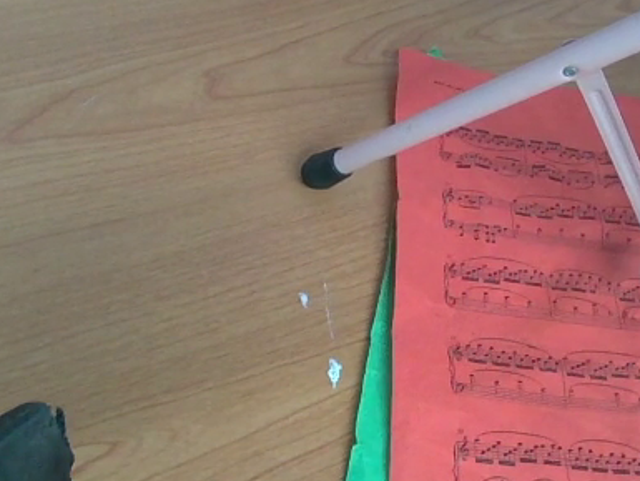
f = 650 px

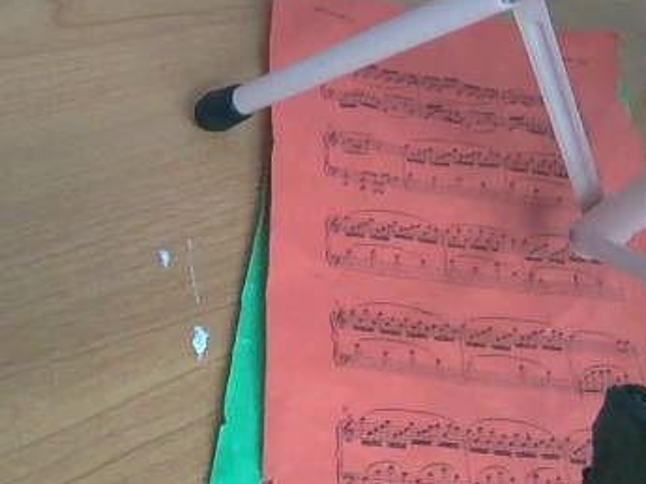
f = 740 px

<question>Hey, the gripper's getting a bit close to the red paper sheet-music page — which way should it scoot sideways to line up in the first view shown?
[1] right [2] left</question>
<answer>[1] right</answer>
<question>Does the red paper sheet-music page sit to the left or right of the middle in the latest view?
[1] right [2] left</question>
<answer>[1] right</answer>
